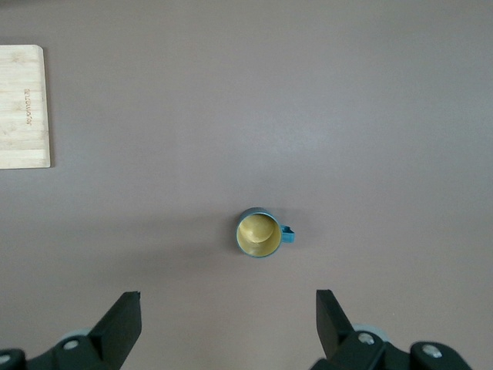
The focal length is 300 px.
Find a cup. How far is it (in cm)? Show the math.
Position in the image: (260, 234)
Edges: (247, 254), (274, 217)
Span in pixels = √((274 − 247)² + (254 − 217)²) = 46 px
Actual span ≈ 9.1 cm
Depth = focal length × actual span / span in pixels = 300 × 9.1 / 46 = 59.3 cm
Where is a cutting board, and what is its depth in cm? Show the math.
Position in the image: (25, 142)
Edges: (25, 45), (25, 167)
Span in pixels = 167 − 45 = 122 px
Actual span ≈ 24.0 cm
Depth = focal length × actual span / span in pixels = 300 × 24.0 / 122 = 59.0 cm
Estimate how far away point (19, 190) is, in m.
0.616
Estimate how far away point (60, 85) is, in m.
0.604
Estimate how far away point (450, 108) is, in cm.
61.1
